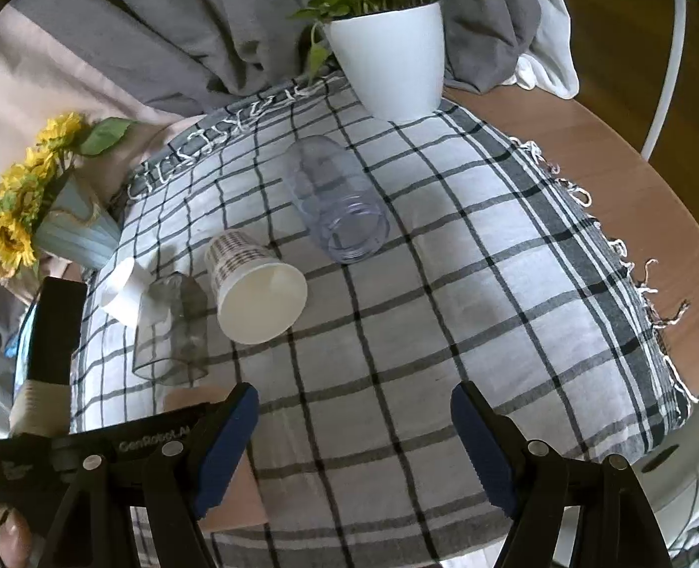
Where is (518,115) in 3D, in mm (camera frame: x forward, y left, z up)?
(314, -217, 224)

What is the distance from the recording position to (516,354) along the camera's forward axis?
0.19m

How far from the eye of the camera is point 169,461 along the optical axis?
6.2 centimetres

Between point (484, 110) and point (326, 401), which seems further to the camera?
point (484, 110)

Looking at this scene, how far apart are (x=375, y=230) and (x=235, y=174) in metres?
0.25

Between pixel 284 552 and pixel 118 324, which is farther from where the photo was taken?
pixel 118 324

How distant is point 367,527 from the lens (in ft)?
0.52

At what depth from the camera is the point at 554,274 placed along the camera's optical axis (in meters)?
0.20

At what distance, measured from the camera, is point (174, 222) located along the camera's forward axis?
387 mm

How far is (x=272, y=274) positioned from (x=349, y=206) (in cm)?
7.6

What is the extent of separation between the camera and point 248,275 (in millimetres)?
204

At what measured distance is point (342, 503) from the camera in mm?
173

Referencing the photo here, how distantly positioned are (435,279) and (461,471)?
144 mm

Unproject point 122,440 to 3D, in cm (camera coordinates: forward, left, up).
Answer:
(9.1, 9.8, -6.4)

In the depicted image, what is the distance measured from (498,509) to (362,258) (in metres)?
0.22

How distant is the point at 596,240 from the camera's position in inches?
7.96

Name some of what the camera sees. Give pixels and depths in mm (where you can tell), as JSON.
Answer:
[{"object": "sunflower vase", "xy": [71, 231]}, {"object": "white plant pot", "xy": [390, 57], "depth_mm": 262}, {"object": "pink cup", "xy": [185, 403]}]

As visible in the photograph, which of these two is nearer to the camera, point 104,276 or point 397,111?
point 397,111
